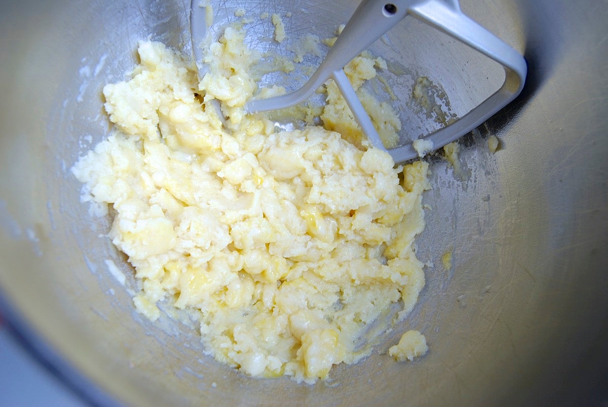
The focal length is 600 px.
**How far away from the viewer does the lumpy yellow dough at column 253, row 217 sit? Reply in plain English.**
The lumpy yellow dough at column 253, row 217 sits 9.7in from the camera.

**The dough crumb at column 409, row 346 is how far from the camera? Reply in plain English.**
The photo places the dough crumb at column 409, row 346 at a depth of 9.2in.

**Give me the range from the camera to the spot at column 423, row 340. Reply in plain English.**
The depth of the spot at column 423, row 340 is 9.2in.

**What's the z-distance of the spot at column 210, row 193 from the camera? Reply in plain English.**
The depth of the spot at column 210, row 193 is 9.8in.

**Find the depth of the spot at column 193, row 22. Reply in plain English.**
From the lens, the spot at column 193, row 22 is about 9.8in away.

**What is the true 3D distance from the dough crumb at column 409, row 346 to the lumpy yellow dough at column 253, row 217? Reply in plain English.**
The estimated distance from the lumpy yellow dough at column 253, row 217 to the dough crumb at column 409, row 346 is 3.2in.

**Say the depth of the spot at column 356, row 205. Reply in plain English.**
The spot at column 356, row 205 lies at roughly 9.7in from the camera.

